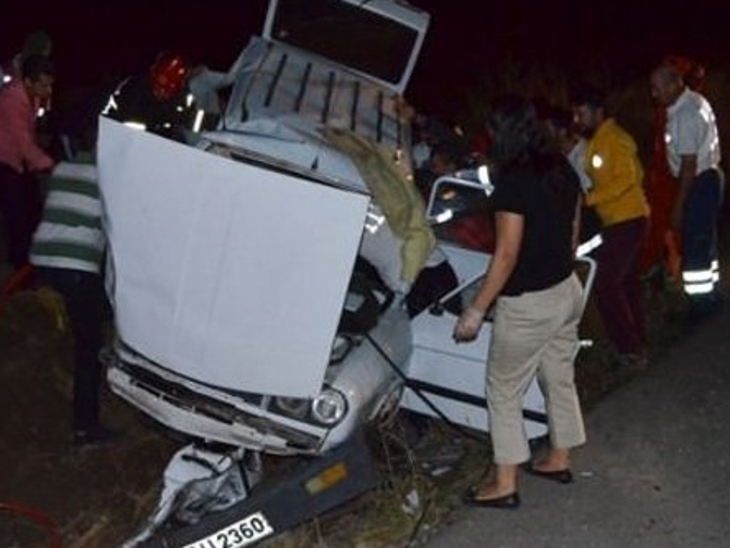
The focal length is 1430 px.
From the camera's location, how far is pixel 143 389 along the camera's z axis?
5.67 meters

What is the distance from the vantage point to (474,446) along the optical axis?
6399 mm

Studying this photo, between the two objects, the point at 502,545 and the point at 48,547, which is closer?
the point at 502,545

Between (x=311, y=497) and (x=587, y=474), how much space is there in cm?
118

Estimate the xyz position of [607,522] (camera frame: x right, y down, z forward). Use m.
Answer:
(0.90, 0.92, 5.27)

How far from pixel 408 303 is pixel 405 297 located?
0.53 ft

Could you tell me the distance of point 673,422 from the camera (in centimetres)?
615

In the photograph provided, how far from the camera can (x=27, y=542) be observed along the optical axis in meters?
6.54

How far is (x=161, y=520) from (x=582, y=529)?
170cm

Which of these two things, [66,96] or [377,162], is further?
[66,96]

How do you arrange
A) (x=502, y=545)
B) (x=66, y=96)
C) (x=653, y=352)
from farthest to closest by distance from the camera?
(x=66, y=96) > (x=653, y=352) > (x=502, y=545)

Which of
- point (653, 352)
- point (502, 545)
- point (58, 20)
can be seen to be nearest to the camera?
point (502, 545)

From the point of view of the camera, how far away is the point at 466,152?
27.8 feet

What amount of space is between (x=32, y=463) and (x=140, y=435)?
0.54 metres

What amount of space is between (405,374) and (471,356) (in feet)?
0.94

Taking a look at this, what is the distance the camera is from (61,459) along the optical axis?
23.0 feet

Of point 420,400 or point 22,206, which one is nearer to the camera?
point 420,400

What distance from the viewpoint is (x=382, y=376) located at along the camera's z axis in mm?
5739

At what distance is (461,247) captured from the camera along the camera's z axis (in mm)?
6711

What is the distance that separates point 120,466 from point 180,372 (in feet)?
5.20

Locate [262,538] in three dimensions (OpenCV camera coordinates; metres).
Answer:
(-0.38, 0.99, 5.32)

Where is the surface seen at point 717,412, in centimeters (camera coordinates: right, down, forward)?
(154, 60, 623)

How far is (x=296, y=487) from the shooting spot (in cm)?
522
